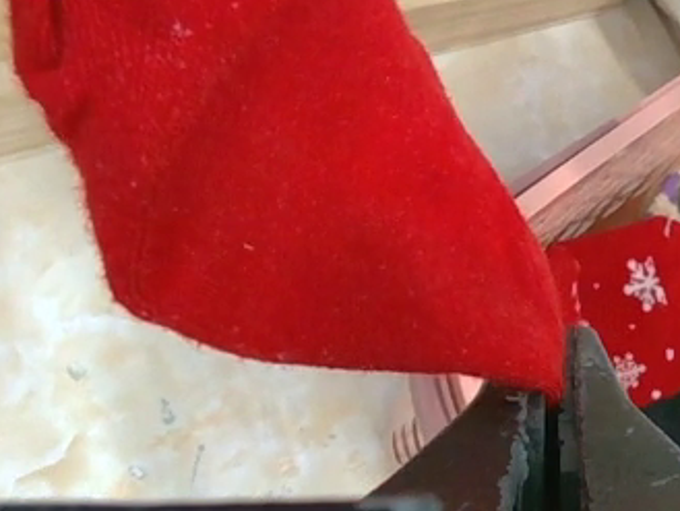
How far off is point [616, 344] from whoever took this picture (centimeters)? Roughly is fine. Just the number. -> 36
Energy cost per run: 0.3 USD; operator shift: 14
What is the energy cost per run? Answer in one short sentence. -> The energy cost per run is 0.3 USD.
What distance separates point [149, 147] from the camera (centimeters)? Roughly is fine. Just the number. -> 9
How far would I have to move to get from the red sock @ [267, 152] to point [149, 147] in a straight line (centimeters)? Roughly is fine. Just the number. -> 1
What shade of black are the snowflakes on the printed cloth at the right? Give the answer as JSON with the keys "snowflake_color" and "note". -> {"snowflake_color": "white", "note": "The snowflakes are white, not black."}
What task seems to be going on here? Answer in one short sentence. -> The gripper seems to be picking up or moving a piece of red fabric.
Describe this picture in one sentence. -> A dark, worn gripper holds a fuzzy red piece of fabric above a pale marbled surface, with a pinkish container and a red cloth with white snowflakes at the right.
